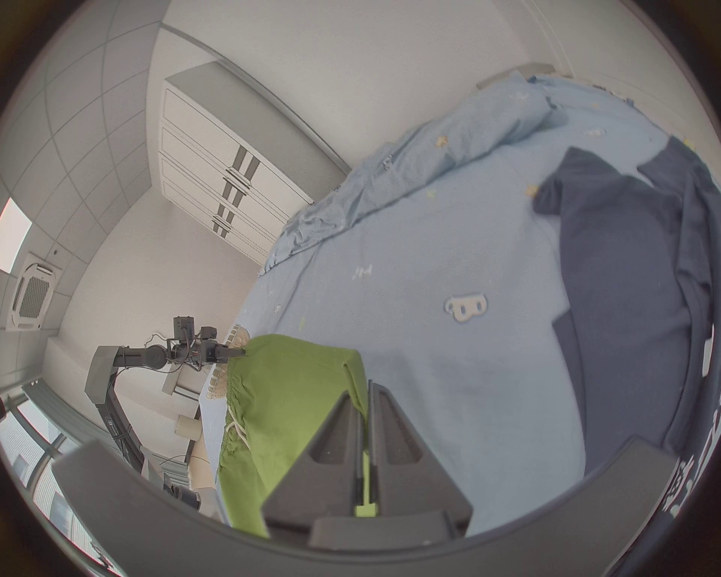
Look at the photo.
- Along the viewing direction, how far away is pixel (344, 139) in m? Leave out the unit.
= 1.29
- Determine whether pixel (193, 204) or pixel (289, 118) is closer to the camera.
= pixel (289, 118)
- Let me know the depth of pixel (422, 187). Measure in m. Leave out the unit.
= 0.43
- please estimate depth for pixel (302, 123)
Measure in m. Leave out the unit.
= 1.20
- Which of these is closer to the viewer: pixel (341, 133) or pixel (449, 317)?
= pixel (449, 317)
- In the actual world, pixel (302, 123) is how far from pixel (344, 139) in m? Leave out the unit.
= 0.37
